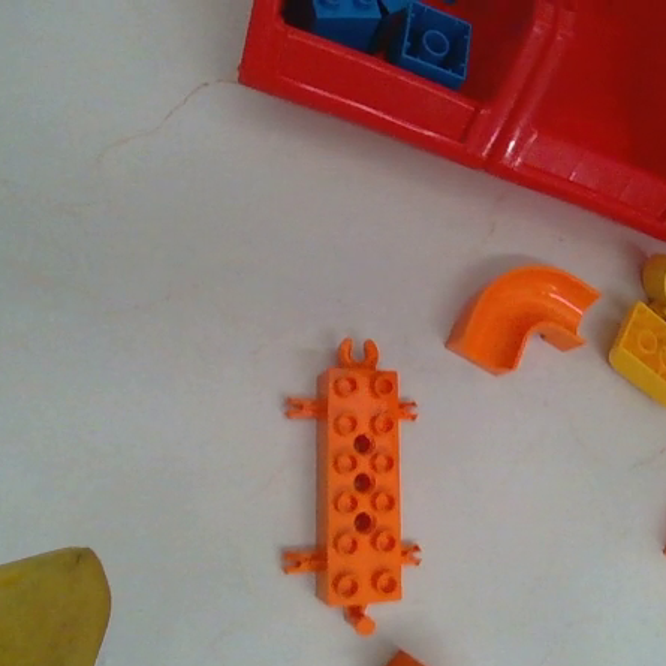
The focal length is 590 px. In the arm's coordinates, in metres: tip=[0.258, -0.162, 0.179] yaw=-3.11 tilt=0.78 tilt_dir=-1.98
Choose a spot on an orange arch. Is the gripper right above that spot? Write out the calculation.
Orange arch: pixel (541, 300)
Spot straight below the gripper: (245, 534)
Gap right in the image ~ 0.141 m
Gap up in the image ~ 0.113 m
Image right, in the arm's axes = (cos(yaw), sin(yaw)) = (cos(-3.11), sin(-3.11)) = (-1.000, -0.032)
Image up, in the arm's axes = (-sin(yaw), cos(yaw)) = (0.032, -1.000)
Move = gap right * image right + gap up * image up = 0.141 * (-1.000, -0.032) + 0.113 * (0.032, -1.000) = (-0.137, -0.118) m
Goal = tip + move = (0.258, -0.162) + (-0.137, -0.118) = (0.121, -0.280) m
Distance to move = sqrt((-0.137)**2 + (-0.118)**2) = 0.181 m
Lined up (within 0.02 m)? 0.181 >= 0.02, so no
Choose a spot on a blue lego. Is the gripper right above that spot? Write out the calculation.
Blue lego: pixel (430, 48)
Spot straight below the gripper: (245, 534)
Gap right in the image ~ 0.068 m
Gap up in the image ~ 0.221 m
Image right, in the arm's axes = (cos(yaw), sin(yaw)) = (cos(-3.11), sin(-3.11)) = (-1.000, -0.032)
Image up, in the arm's axes = (-sin(yaw), cos(yaw)) = (0.032, -1.000)
Move = gap right * image right + gap up * image up = 0.068 * (-1.000, -0.032) + 0.221 * (0.032, -1.000) = (-0.061, -0.223) m
Goal = tip + move = (0.258, -0.162) + (-0.061, -0.223) = (0.197, -0.385) m
Distance to move = sqrt((-0.061)**2 + (-0.223)**2) = 0.231 m
Lined up (within 0.02 m)? 0.231 >= 0.02, so no
